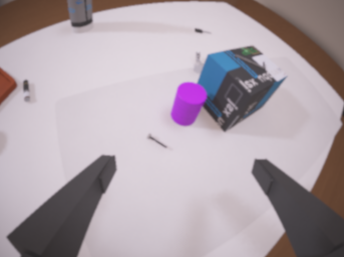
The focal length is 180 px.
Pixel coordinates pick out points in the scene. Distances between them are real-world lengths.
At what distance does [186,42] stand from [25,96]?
31.1 centimetres

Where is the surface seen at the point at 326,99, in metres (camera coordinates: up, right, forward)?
(0.073, 0.411, 0.344)

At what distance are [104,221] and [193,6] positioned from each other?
1.944 ft

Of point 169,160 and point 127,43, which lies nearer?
point 169,160

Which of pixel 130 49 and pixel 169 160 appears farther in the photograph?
pixel 130 49

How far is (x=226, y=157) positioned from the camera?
211 millimetres

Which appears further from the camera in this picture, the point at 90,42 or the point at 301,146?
the point at 90,42

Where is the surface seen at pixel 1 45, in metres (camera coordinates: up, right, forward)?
(0.884, -1.901, 1.163)

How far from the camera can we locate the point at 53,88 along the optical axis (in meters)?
0.223

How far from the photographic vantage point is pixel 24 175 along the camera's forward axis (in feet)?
0.503

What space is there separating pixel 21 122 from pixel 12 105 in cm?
4.5

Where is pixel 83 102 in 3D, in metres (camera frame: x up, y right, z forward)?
(0.034, -0.119, 0.218)

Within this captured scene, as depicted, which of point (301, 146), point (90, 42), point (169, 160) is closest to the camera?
point (169, 160)

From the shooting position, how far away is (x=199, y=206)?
0.175 metres

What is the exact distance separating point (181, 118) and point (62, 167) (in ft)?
0.492

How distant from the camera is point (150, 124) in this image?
0.716 feet

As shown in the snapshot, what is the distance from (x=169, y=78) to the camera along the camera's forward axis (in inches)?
10.50

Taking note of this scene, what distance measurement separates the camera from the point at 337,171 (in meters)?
1.013

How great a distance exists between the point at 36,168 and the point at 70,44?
24.6cm

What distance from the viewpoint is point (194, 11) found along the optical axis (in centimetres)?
44.5

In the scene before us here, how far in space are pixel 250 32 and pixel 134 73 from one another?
1.297 feet

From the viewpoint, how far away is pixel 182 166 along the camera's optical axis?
19.6cm

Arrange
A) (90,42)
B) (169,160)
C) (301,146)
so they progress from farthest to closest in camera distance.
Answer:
(90,42) > (301,146) > (169,160)
